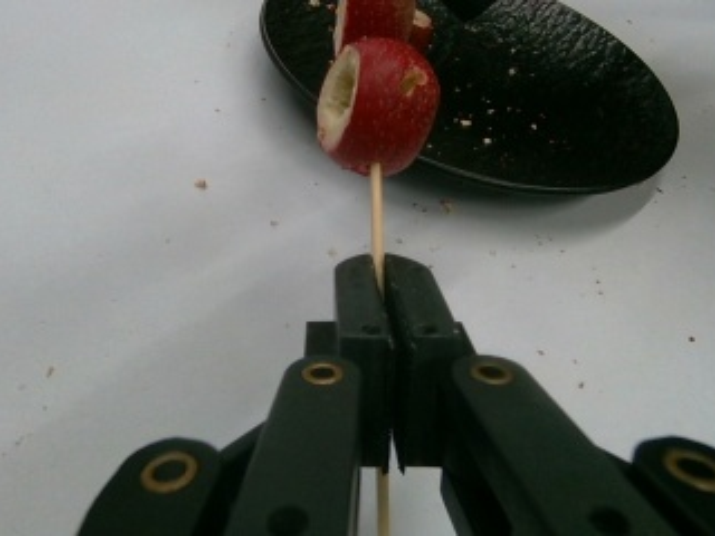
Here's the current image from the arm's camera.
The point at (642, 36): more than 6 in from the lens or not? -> Yep.
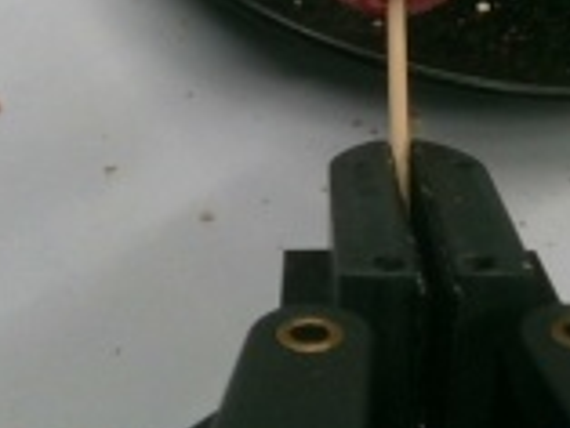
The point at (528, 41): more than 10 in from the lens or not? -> Nope.
